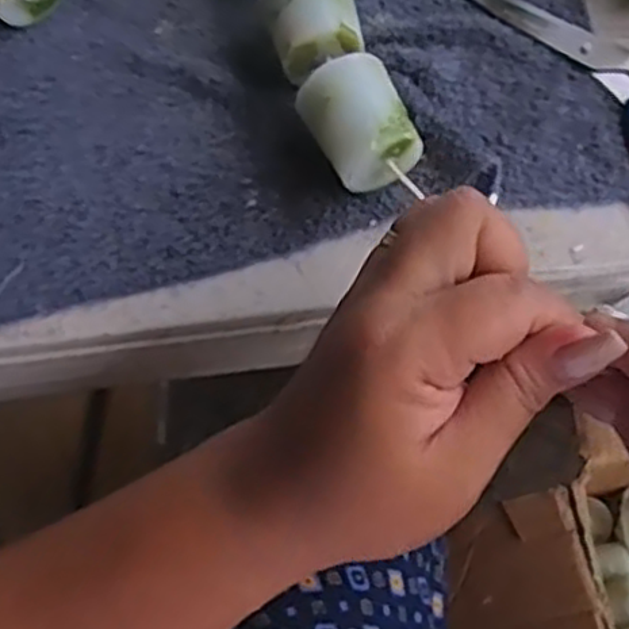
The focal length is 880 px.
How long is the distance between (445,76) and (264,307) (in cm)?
12.7

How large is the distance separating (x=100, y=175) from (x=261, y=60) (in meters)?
0.08

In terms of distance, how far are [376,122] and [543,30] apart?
0.11m

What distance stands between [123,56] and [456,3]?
0.15 m

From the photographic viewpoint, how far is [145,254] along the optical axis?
0.35 meters

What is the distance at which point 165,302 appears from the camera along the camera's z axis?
13.42 inches

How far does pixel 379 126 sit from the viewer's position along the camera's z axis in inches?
12.76

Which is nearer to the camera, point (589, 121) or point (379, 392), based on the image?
point (379, 392)

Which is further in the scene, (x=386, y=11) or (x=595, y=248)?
(x=386, y=11)

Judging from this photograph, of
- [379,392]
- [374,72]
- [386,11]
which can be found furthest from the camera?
[386,11]

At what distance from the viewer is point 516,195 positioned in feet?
1.13

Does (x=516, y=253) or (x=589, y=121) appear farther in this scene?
(x=589, y=121)

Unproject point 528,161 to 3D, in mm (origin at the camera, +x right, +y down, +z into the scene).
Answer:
(87, -62, 349)

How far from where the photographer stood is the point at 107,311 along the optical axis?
34.2 cm

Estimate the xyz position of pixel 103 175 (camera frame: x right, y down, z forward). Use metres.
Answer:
(-0.086, -0.057, 0.362)

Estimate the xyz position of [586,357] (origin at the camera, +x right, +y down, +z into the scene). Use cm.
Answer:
(7.1, 1.1, 22.6)

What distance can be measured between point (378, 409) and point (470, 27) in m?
0.22

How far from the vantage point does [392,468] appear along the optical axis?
0.23 metres

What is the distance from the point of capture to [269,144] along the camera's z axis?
36.0cm

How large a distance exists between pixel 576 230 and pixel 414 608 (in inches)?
9.68

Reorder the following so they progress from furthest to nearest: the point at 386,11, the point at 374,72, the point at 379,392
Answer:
the point at 386,11 > the point at 374,72 > the point at 379,392

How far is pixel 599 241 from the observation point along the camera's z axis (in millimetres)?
338

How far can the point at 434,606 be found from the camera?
19.85 inches
